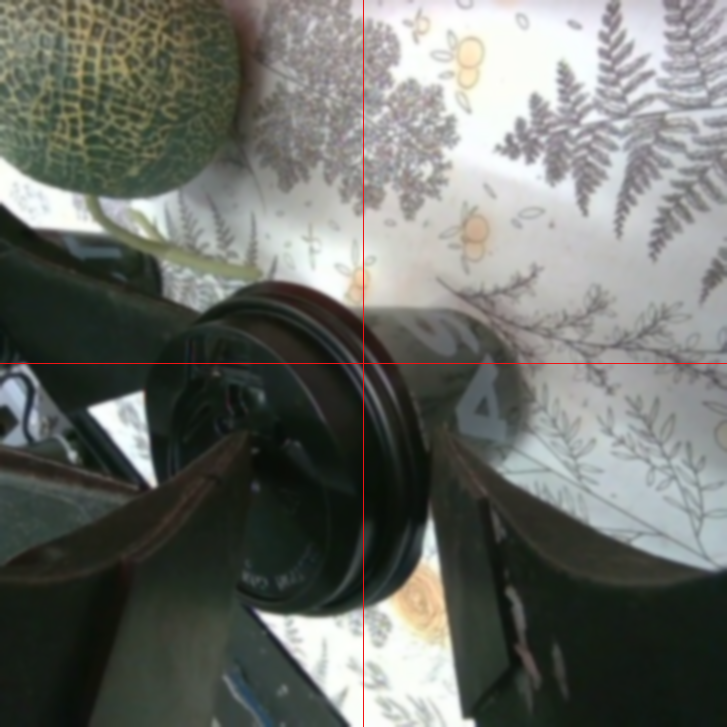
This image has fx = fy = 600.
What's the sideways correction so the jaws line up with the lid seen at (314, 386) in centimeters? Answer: Best guess: 0.5 cm to the left.
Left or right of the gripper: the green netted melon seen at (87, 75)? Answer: I'm going with left.
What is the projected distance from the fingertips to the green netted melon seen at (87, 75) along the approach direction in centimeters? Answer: Something like 13.9 cm.
